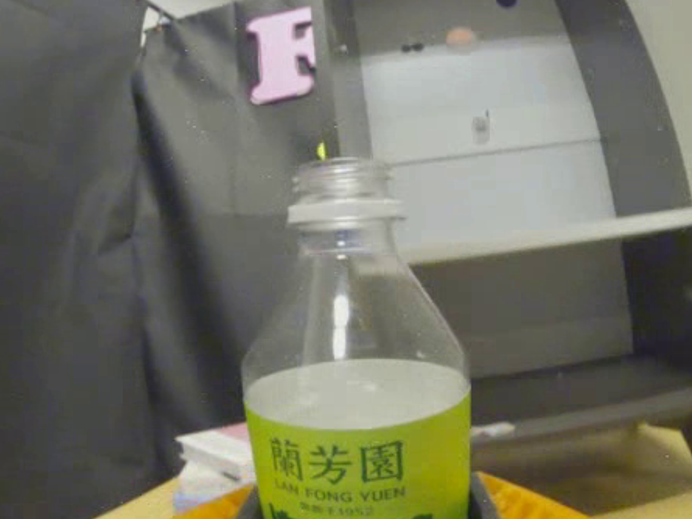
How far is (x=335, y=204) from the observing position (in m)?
0.124

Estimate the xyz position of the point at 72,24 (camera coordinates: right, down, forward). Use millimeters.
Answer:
(-759, -721, 1072)

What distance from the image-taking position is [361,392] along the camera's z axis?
0.107 meters

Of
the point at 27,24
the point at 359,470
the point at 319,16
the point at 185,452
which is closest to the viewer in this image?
the point at 359,470

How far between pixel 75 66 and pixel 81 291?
676mm

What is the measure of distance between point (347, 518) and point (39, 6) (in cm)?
142.6

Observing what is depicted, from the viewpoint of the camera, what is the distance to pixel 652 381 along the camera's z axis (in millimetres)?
521

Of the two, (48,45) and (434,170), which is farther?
(48,45)

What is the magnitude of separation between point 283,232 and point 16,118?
0.708 meters

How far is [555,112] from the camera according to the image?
0.735m

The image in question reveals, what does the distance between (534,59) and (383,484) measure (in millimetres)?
844

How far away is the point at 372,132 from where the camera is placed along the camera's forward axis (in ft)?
2.587

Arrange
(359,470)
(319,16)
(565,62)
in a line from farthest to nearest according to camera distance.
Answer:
(565,62), (319,16), (359,470)

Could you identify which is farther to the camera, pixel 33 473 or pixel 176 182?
pixel 176 182

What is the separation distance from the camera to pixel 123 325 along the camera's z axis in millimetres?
1083

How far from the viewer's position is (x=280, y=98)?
49.69 inches

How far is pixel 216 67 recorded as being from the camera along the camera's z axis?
131.8 centimetres

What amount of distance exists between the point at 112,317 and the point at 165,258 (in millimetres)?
216

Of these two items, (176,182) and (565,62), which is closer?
(565,62)

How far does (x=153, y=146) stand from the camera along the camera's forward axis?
48.57 inches

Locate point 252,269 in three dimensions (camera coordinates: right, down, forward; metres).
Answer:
(-0.216, 0.028, 1.135)

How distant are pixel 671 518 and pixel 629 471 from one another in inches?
6.30

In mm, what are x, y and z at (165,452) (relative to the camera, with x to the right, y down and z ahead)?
(-440, 549, 1086)
